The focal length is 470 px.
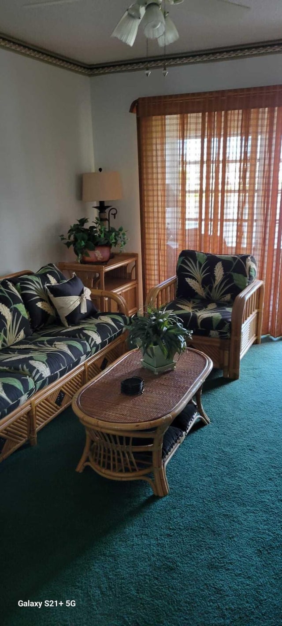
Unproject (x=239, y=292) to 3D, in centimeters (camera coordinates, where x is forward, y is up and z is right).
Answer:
(375, 16, 79)

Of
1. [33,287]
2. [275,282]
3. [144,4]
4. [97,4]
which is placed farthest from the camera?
[275,282]

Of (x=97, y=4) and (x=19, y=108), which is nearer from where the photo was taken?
(x=97, y=4)

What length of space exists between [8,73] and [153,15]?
1.72 metres

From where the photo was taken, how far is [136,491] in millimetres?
2225

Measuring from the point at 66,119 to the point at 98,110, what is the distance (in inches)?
17.9

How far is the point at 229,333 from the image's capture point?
334 centimetres

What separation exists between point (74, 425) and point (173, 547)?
1.13 m

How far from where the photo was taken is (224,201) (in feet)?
13.2

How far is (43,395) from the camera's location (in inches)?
103

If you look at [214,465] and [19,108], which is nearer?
[214,465]

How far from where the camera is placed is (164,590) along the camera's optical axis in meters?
1.69

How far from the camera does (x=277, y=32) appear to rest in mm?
3400

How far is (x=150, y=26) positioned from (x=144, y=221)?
2.32 m

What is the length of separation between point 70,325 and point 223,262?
4.53 ft

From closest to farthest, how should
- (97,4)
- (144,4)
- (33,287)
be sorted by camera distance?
1. (144,4)
2. (97,4)
3. (33,287)

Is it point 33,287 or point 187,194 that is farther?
point 187,194

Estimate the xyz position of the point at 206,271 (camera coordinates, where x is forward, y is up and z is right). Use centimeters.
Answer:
(387, 35, 55)

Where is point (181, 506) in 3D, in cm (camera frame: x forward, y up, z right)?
(211, -88, 18)

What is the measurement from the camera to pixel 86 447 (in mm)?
2289

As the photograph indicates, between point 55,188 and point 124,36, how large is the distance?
1.95 m

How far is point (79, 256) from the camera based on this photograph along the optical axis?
4008 mm

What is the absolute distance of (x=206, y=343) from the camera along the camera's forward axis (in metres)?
3.45
